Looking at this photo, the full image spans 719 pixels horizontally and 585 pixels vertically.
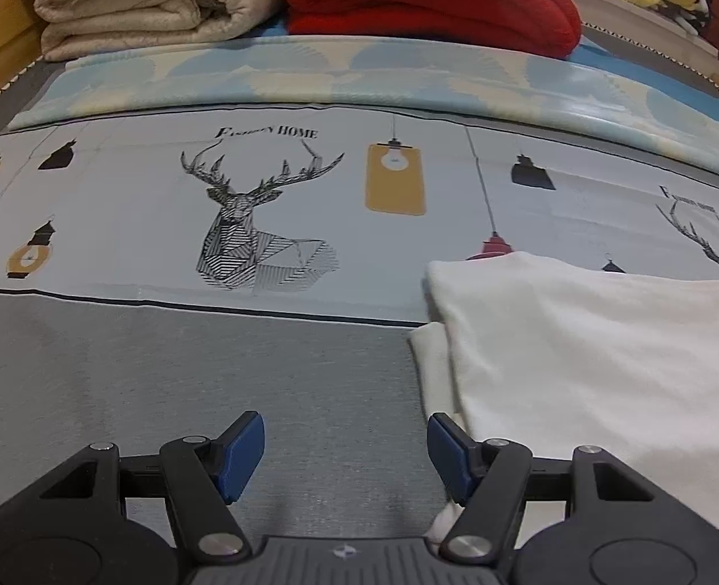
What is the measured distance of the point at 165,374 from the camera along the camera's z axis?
0.294m

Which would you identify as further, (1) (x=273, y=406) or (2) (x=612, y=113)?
(2) (x=612, y=113)

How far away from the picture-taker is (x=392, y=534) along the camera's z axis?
240 mm

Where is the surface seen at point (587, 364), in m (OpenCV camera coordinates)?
(0.192, 0.057, 0.315)

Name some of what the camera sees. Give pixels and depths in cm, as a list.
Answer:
- white folded garment (611, 359): 31.8 cm

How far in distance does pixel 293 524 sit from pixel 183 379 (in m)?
0.134

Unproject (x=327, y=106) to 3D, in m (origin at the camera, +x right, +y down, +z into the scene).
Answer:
(-0.041, -0.249, 0.526)

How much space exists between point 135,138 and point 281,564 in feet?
1.852

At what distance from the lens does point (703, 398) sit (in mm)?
295

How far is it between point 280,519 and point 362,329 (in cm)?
15.6

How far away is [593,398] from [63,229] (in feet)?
1.772

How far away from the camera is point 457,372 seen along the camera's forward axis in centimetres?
30.3

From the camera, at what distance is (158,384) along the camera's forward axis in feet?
0.946

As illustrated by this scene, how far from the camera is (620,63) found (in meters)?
0.792

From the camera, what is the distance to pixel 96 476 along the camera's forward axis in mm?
72

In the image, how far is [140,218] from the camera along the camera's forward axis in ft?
1.279

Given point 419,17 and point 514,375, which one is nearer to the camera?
point 514,375

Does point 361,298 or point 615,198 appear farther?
point 615,198
